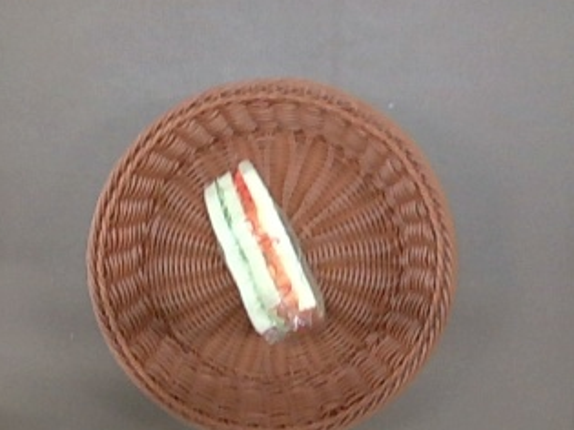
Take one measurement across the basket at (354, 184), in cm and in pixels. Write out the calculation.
True size ≈ 28.9 cm
Opposite edges: (88, 261), (454, 261)
Size in the image = 454 − 88 = 366 px
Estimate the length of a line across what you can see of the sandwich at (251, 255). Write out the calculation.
True size ≈ 5.4 cm
Opposite edges: (227, 266), (294, 236)
Size in the image = √((294 − 227)² + (266 − 236)²) = 73 px
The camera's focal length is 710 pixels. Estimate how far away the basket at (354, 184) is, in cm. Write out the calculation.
Depth = focal length × true size ÷ size in the image = 710 × 28.9 ÷ 366 = 56.1 cm
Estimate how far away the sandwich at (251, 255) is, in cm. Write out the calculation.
Depth = focal length × true size ÷ size in the image = 710 × 5.4 ÷ 73 = 52.5 cm
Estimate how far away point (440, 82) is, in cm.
59.2
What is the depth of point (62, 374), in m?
0.64
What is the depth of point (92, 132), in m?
0.60
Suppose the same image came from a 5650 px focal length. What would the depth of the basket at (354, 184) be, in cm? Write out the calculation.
Depth = focal length × true size ÷ size in the image = 5650 × 28.9 ÷ 366 = 446.1 cm
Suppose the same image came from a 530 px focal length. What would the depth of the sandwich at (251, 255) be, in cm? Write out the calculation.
Depth = focal length × true size ÷ size in the image = 530 × 5.4 ÷ 73 = 39.2 cm
